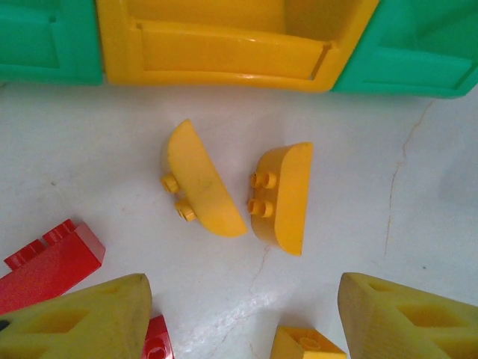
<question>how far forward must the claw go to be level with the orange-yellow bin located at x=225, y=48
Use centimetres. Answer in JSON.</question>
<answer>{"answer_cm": 7.6}</answer>
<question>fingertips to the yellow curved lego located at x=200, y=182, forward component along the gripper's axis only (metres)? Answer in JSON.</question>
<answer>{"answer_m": 0.057}</answer>
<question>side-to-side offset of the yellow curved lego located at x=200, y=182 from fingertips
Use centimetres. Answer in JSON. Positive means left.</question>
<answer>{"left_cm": 2.1}</answer>
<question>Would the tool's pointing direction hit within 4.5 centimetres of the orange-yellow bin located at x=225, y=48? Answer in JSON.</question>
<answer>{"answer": false}</answer>
